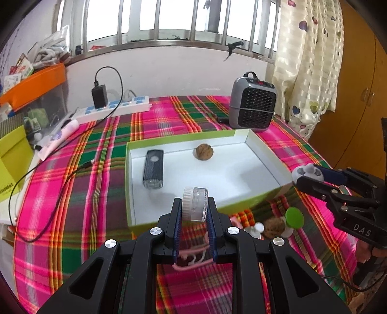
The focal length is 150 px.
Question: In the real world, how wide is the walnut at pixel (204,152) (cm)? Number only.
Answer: 3.2

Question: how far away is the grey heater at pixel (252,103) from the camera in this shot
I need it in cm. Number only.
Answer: 29.4

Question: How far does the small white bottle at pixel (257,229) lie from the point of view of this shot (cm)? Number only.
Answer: 14.4

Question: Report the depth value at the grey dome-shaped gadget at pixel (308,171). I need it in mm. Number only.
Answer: 138

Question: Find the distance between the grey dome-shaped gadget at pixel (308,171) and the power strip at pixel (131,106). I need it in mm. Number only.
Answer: 425

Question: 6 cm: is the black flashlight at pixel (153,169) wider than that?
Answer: Nope.

